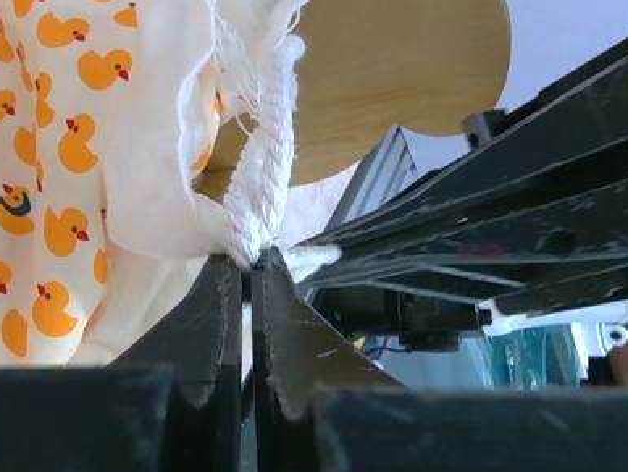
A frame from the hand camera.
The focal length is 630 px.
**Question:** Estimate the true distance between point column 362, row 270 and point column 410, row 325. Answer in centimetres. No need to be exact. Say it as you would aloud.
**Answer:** Thirty-eight centimetres.

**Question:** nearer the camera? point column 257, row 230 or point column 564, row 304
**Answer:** Point column 257, row 230.

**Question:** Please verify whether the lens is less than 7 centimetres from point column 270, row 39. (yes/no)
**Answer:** No.

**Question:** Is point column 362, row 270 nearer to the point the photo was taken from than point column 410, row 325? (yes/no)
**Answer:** Yes.

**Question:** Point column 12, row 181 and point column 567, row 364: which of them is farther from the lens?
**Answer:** Point column 567, row 364.

